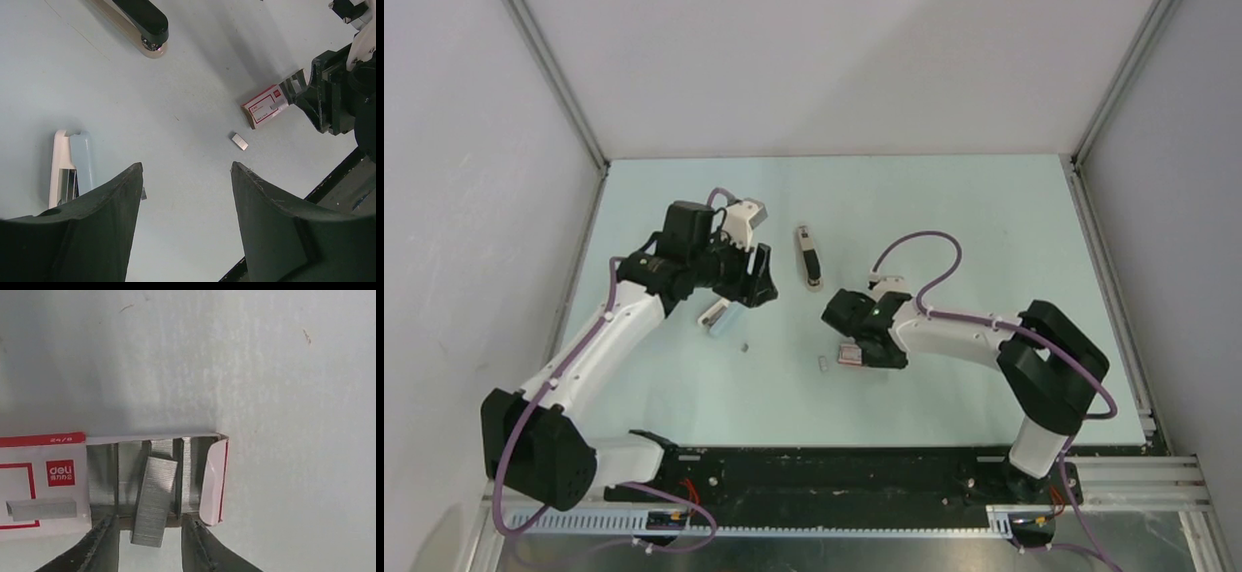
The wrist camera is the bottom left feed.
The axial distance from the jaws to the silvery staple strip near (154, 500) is 0.4 in.
